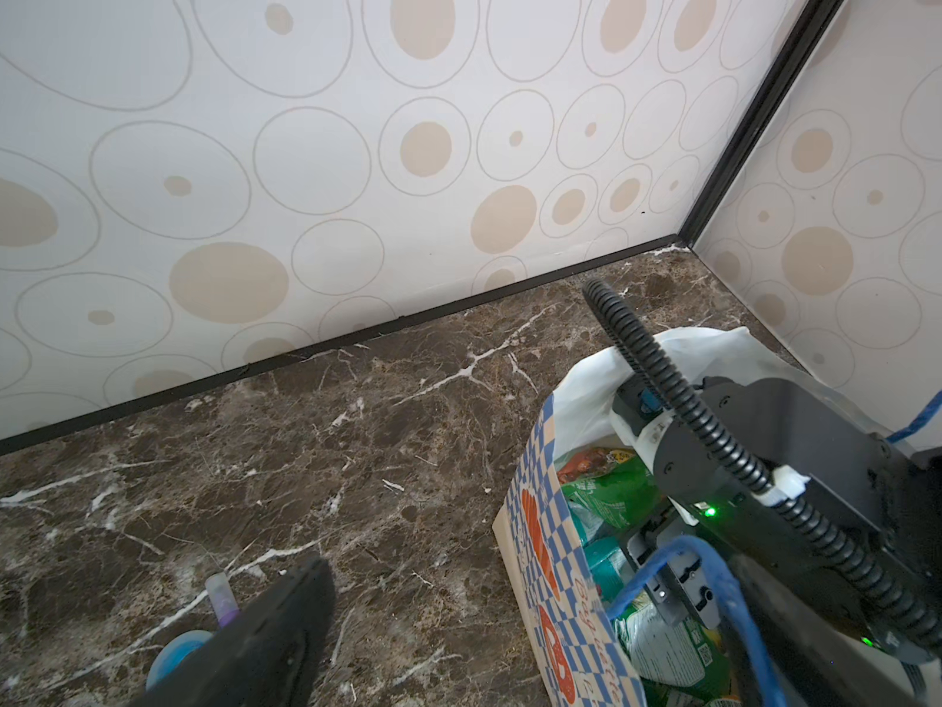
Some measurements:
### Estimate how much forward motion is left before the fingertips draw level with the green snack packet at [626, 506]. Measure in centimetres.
About 20.0 cm.

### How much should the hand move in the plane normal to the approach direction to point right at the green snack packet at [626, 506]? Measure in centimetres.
In gripper coordinates, pointing the fingers straight at the green snack packet at [626, 506] calls for a shift of 9.4 cm to the right and 18.9 cm down.

